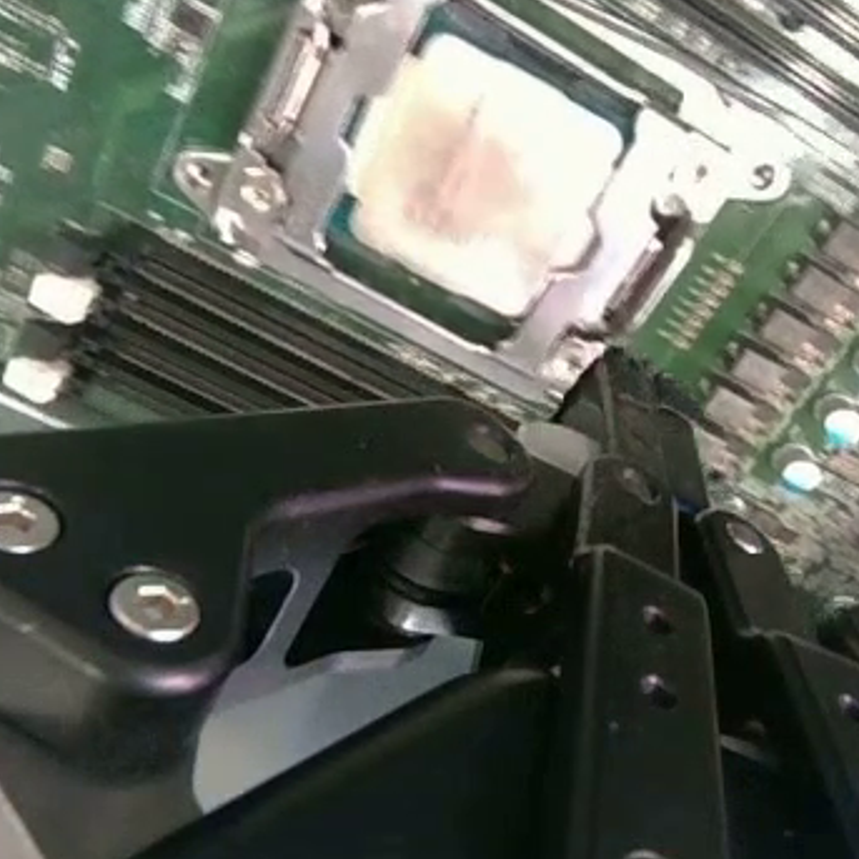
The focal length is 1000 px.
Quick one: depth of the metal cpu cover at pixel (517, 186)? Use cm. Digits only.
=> 18.4
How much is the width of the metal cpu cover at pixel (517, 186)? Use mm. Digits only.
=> 83
